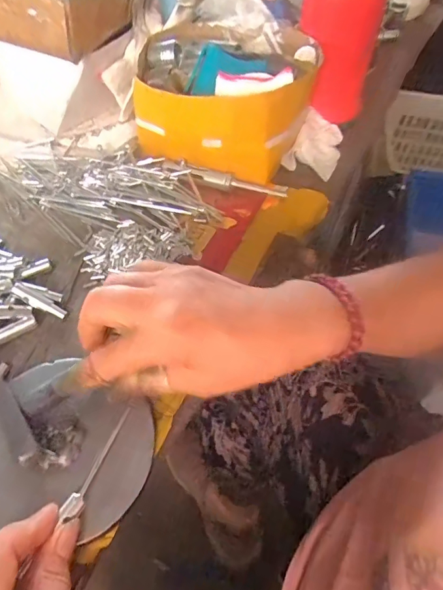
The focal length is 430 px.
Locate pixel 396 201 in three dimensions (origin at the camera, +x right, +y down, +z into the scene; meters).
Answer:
(0.349, -0.188, 0.930)

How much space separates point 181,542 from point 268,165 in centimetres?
64.8

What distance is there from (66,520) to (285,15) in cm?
62.8

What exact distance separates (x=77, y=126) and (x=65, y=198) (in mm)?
151

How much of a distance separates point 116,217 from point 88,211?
32 millimetres

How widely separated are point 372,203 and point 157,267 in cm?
72.9

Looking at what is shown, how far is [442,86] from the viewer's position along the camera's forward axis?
129.3cm

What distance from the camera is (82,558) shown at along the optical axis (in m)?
0.251

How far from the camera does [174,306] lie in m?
0.258

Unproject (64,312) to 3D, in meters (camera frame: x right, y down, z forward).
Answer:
(-0.135, 0.015, 0.356)

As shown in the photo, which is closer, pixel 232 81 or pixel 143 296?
pixel 143 296

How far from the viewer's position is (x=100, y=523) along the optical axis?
10.04 inches

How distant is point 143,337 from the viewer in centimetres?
25.9

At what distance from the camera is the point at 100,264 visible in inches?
15.40

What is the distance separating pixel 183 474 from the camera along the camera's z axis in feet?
2.382

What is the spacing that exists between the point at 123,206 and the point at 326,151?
0.226 metres

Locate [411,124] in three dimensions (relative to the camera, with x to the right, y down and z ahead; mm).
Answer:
(496, -454, 1227)

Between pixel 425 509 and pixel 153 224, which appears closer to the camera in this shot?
pixel 425 509

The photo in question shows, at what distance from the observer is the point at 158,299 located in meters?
0.261

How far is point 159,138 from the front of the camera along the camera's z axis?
45.3cm

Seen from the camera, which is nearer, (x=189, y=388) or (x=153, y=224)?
(x=189, y=388)

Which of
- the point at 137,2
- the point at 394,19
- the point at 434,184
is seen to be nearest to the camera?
the point at 137,2

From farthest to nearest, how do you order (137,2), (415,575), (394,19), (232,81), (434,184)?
(434,184), (394,19), (137,2), (232,81), (415,575)
